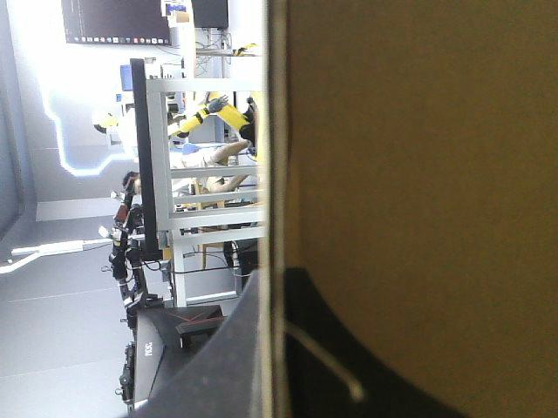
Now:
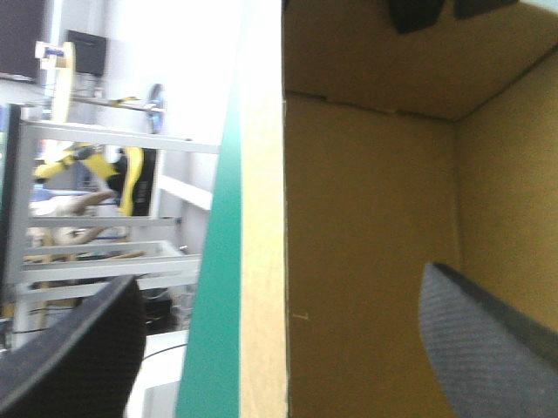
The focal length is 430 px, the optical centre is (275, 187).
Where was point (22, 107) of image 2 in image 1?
[144, 64]
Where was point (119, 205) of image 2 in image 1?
[254, 153]
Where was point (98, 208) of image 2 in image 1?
[238, 158]
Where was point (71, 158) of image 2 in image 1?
[205, 111]
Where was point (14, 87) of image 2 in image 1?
[153, 53]
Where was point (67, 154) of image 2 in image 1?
[201, 108]
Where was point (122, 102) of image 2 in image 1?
[244, 50]
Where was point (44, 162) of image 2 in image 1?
[185, 117]
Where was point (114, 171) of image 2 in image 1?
[245, 121]
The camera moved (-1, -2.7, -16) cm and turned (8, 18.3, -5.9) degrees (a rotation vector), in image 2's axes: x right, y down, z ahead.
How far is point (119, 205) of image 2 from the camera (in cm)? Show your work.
In image 1: (254, 153)
Lens distortion: small
Without the rotation = (254, 153) rotated by (-8, -18.3, 5.9) degrees = (110, 204)
Parallax in x = 110 - 119 = -9 px, too small to triangulate
Estimated depth ~ 360.9 cm
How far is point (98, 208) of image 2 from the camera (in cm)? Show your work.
In image 1: (238, 158)
Lens distortion: small
Without the rotation = (238, 158) rotated by (-8, -18.3, 5.9) degrees = (91, 207)
Parallax in x = 91 - 98 = -7 px, too small to triangulate
Estimated depth ~ 381.1 cm
